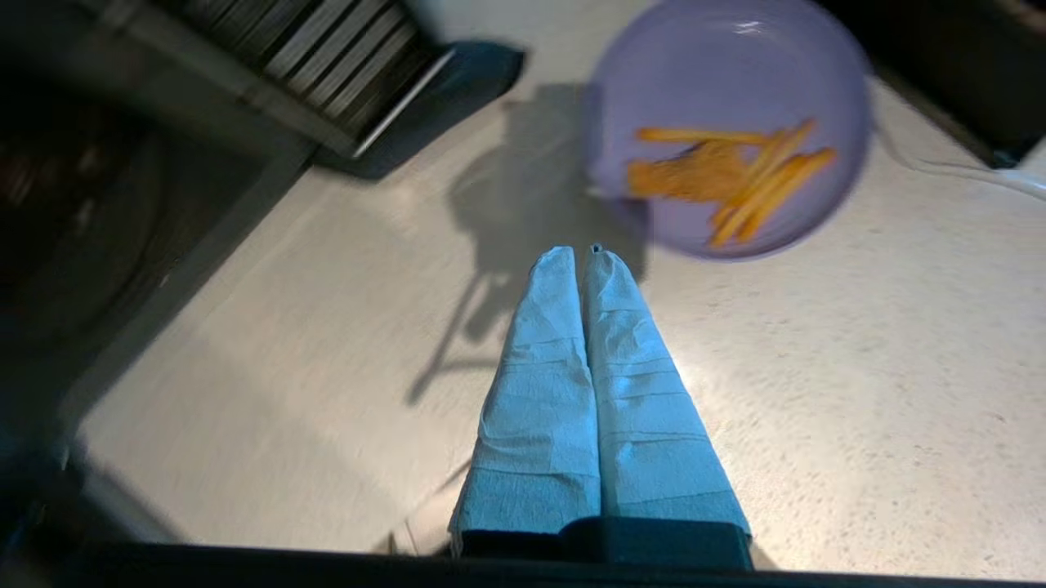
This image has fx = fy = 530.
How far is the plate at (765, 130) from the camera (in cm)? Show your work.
Real span ≈ 19.4 cm
Endpoints: (587, 130), (870, 130)
Span in the image = 870 − 587 = 283 px
Depth = focal length × real span / span in the image = 530 × 19.4 / 283 = 36.3 cm
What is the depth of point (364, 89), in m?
0.340
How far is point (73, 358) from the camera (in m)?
0.411
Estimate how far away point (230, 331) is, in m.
0.437
